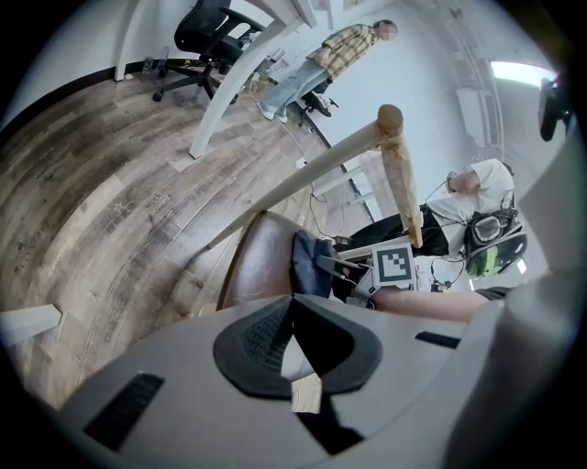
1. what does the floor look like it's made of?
wood planks
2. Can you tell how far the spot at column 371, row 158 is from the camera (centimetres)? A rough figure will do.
~92 cm
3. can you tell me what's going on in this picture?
it's a tilted fisheye view of a room with a couple of people, some furniture and a handheld device with a square black and white marker on it.
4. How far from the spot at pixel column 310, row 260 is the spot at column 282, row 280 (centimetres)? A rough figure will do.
~8 cm
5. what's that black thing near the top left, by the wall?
it's an office chair on wheels.
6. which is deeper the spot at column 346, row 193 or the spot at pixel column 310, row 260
The spot at column 346, row 193
